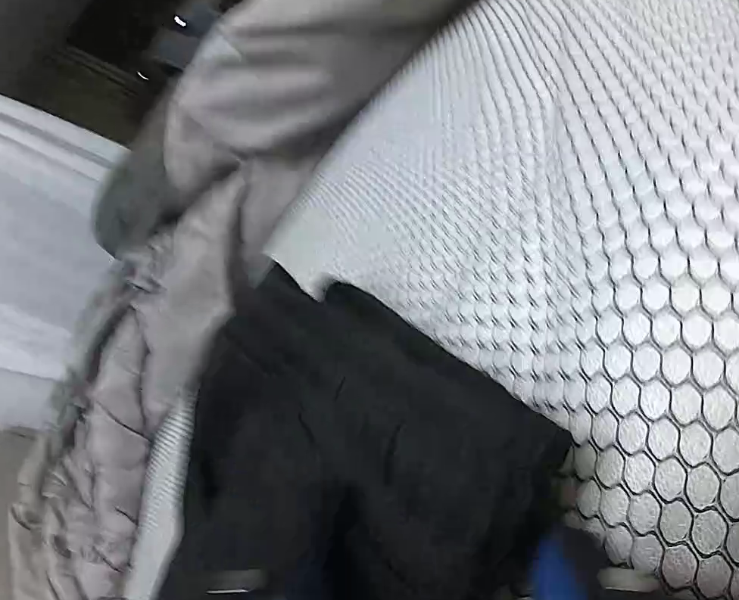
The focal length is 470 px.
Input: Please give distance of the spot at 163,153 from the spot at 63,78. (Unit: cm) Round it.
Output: I'd say 376 cm.
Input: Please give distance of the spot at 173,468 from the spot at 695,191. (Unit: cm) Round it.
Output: I'd say 73 cm.
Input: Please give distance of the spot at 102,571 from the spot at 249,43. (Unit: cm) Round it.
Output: I'd say 94 cm.
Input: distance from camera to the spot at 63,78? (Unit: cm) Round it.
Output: 304 cm, roughly.
